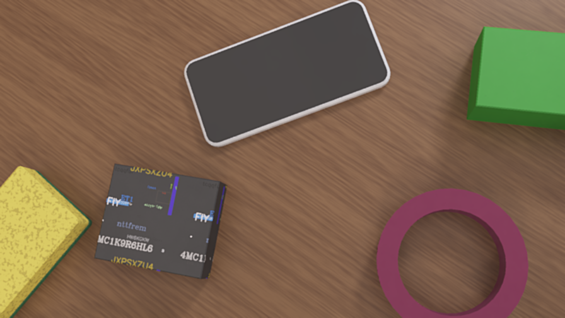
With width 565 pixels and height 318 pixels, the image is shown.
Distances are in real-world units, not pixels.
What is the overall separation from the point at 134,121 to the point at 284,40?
142mm

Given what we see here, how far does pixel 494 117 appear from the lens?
0.48 m

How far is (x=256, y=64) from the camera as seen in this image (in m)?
0.52

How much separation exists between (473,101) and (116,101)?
288mm

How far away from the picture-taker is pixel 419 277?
19.25 inches

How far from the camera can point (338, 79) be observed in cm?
51.3

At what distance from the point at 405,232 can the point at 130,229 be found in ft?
0.68

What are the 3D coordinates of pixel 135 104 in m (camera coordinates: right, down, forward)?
(-0.123, -0.046, 0.541)

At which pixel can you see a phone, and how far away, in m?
(286, 73), 0.519 m

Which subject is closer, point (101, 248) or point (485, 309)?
point (485, 309)

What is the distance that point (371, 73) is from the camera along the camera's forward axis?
20.08 inches

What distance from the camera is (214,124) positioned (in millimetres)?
521

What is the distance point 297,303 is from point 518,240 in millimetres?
170

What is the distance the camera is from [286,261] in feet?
1.65

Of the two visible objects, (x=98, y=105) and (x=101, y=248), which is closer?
(x=101, y=248)

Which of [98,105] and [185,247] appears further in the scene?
[98,105]

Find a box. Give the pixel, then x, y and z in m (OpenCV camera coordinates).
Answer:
[161,221], at (-0.092, 0.048, 0.494)

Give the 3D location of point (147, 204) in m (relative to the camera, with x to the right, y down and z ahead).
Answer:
(-0.104, 0.035, 0.498)

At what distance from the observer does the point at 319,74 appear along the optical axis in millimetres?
515
